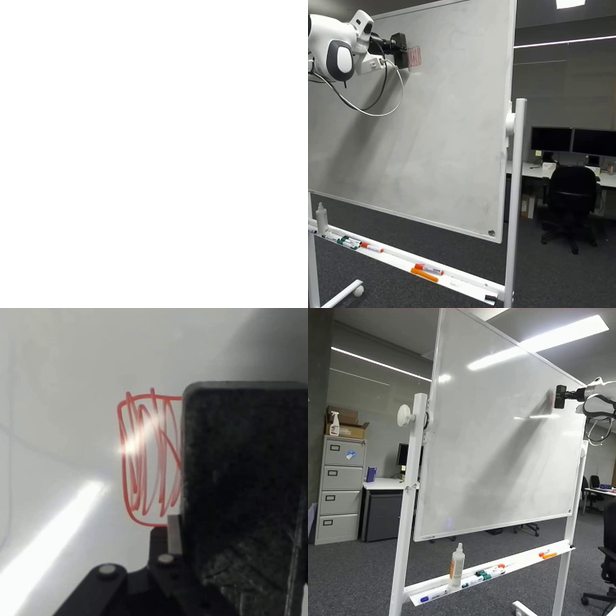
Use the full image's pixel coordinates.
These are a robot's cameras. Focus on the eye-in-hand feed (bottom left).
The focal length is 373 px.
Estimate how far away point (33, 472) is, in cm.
21.8
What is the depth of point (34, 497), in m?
0.22
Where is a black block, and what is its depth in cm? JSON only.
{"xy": [256, 448], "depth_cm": 13.5}
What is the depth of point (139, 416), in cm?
19.7
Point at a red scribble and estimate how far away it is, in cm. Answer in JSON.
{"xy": [150, 458], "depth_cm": 20.5}
